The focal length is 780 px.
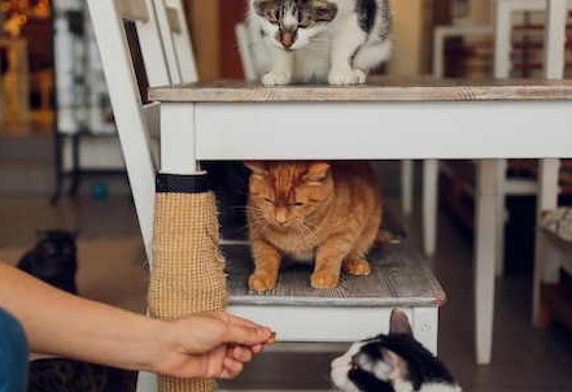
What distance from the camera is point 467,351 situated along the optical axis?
2087 mm

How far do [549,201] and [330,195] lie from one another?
46.4 inches

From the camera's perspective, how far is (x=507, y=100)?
1.01m

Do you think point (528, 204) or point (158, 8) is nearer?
point (158, 8)

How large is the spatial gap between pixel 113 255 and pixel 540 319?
70.5 inches

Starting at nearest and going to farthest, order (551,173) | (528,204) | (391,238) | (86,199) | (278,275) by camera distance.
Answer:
(278,275)
(391,238)
(551,173)
(528,204)
(86,199)

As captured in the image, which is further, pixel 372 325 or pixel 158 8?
pixel 158 8

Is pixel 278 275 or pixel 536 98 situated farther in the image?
pixel 278 275

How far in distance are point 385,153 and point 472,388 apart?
1000mm

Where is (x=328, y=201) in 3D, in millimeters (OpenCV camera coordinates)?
(67, 9, 1219)

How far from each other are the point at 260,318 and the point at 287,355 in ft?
3.26

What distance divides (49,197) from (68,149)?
1.16ft

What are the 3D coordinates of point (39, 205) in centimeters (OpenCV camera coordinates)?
(-140, 6, 450)

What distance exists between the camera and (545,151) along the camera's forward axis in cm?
102

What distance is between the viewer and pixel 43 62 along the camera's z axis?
8.97m

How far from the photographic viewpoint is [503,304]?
2.54m

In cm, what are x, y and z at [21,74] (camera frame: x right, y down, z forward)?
(-237, -108, 712)

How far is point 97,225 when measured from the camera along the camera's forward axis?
3926mm

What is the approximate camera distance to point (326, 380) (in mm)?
1905

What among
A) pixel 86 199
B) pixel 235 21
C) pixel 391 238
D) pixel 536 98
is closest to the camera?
pixel 536 98

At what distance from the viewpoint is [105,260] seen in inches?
126

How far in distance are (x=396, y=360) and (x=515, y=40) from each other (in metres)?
2.88

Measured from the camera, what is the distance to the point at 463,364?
199 centimetres
